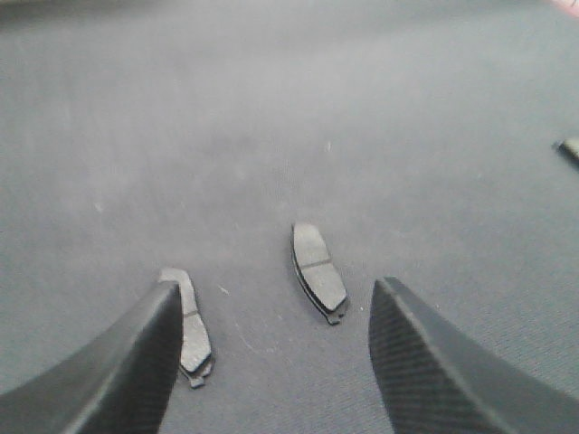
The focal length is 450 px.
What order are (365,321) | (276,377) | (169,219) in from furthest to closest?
1. (169,219)
2. (365,321)
3. (276,377)

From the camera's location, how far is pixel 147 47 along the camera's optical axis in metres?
0.71

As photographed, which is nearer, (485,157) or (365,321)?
(365,321)

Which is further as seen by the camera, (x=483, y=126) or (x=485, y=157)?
(x=483, y=126)

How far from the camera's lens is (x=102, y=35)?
736mm

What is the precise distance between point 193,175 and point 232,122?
0.11 meters

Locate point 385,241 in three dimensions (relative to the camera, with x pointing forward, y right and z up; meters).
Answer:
(0.460, 0.110, -0.046)

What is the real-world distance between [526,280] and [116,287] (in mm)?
387

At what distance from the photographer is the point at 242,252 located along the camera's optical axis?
0.44 m

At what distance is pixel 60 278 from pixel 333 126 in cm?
36.6

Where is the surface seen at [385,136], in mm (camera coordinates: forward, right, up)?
(578, 138, 79)

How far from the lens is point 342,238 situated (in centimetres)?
46.1

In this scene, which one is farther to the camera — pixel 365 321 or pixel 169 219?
pixel 169 219

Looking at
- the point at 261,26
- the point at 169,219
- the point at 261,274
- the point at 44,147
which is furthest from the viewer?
the point at 261,26

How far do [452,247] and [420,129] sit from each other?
19.3 cm

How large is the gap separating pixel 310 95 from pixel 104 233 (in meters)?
0.34

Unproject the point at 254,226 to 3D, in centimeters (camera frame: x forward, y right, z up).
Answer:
(46.8, -2.6, -3.0)

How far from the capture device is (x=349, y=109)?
24.26 inches

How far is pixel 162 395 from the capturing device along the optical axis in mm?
106

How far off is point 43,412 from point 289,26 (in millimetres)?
781

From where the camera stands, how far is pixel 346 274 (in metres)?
0.43

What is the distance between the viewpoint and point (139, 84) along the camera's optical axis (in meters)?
0.64

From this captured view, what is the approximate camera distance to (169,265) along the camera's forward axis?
1.415 ft
